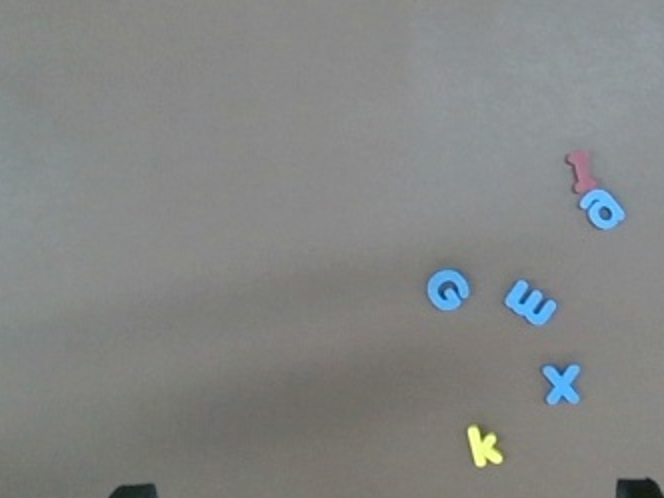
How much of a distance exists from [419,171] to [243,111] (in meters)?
0.15

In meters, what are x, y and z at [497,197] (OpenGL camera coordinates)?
(0.130, 0.041, -0.599)

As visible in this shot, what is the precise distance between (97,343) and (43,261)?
0.265 ft

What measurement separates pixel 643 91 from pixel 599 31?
0.06 metres

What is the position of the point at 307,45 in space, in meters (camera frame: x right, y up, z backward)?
(-0.019, 0.161, -0.613)

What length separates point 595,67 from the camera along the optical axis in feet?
1.88

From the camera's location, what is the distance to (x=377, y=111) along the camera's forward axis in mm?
609

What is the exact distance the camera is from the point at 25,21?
0.65 meters

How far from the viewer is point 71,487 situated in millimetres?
693

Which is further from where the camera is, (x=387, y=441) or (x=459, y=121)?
(x=387, y=441)

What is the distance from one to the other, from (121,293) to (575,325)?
14.55 inches

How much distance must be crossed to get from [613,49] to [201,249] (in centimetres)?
36.4

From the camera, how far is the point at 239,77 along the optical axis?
62.6cm

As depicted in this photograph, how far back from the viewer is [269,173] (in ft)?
2.07

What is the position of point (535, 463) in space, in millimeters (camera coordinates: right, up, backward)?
(164, -173, -617)

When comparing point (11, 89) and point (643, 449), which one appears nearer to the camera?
point (643, 449)

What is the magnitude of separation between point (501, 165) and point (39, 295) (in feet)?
1.29

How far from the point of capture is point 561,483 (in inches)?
24.22

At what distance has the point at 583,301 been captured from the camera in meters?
0.59

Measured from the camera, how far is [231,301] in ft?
2.13
